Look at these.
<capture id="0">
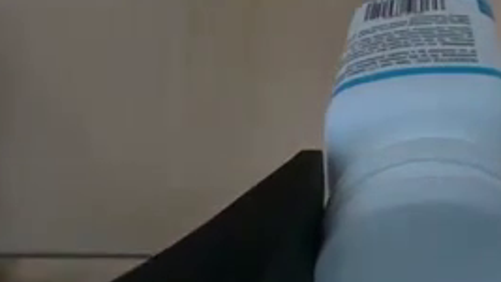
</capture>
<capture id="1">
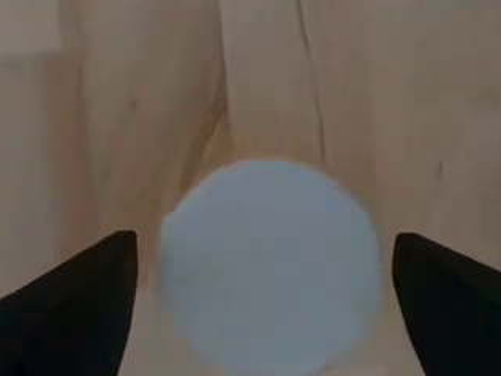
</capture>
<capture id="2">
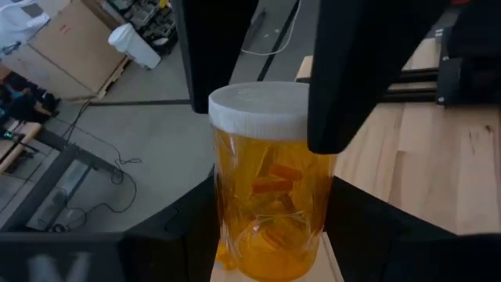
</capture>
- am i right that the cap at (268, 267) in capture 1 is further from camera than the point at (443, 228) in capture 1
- no
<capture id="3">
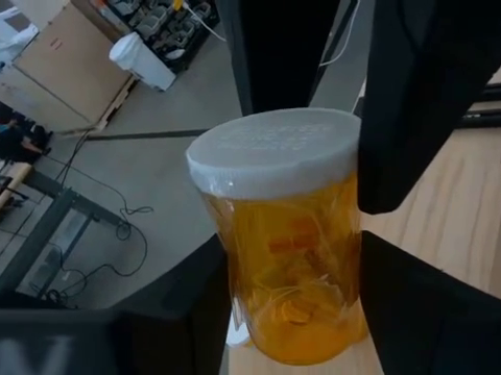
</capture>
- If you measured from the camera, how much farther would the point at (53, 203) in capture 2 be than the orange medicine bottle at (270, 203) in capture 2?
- approximately 2.447 metres
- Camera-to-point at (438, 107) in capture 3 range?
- approximately 0.065 metres
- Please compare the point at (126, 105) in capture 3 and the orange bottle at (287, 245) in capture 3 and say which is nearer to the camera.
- the orange bottle at (287, 245) in capture 3
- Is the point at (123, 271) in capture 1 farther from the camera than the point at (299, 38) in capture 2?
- no
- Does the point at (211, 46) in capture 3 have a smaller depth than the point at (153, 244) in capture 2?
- no
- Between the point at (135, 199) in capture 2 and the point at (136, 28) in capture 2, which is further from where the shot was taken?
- the point at (136, 28) in capture 2
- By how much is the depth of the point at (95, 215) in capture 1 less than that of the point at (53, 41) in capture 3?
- 3.600 metres
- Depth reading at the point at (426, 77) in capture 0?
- approximately 0.101 metres
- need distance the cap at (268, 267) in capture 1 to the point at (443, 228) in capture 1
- approximately 0.092 metres
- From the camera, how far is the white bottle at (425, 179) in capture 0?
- approximately 0.084 metres
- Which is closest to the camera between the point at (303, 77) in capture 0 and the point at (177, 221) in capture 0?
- the point at (177, 221) in capture 0
